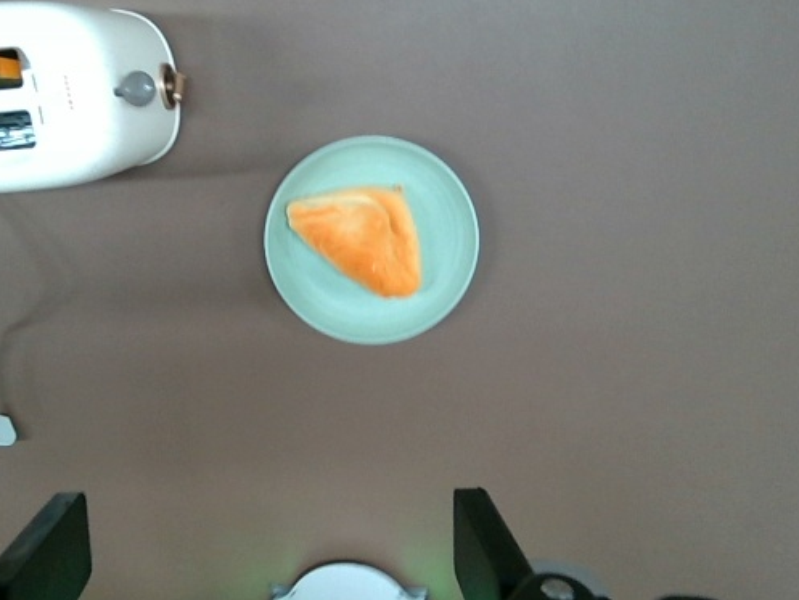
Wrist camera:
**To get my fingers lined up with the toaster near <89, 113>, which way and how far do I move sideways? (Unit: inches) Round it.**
left by 6 inches

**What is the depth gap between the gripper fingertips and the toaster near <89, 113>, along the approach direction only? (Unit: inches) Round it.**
around 11 inches

